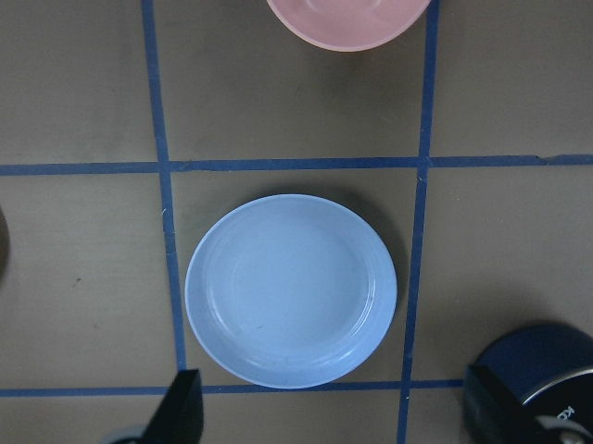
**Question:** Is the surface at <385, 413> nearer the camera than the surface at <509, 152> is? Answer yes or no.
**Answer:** No

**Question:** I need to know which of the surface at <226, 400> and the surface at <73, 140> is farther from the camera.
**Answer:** The surface at <226, 400>

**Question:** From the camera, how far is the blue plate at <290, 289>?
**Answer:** 42.9 centimetres

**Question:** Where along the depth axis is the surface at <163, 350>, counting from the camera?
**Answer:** 44.8 centimetres

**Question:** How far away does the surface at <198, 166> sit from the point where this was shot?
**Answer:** 39.5 centimetres

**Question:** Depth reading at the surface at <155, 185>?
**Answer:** 40.0 centimetres

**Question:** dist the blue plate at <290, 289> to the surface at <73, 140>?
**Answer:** 24.3 centimetres

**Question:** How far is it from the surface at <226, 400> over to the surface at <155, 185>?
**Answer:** 24.5 centimetres

